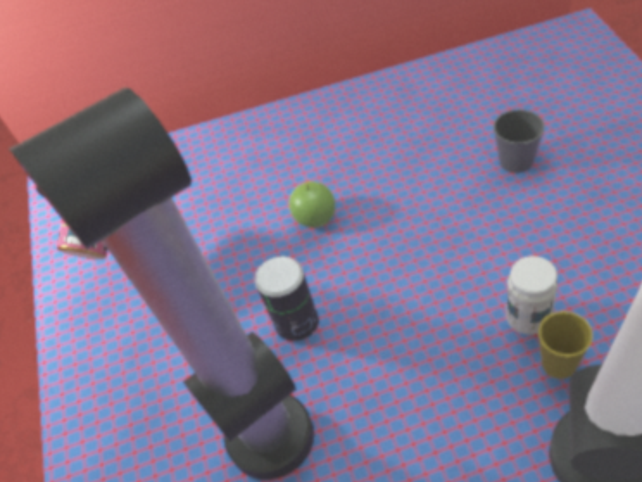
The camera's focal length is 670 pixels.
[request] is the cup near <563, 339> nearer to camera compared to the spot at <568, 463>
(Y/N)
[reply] N
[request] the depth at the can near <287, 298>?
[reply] 35.7 in
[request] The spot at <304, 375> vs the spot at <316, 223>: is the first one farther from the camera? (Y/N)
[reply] N
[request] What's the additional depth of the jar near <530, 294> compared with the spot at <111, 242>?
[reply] 11.2 in
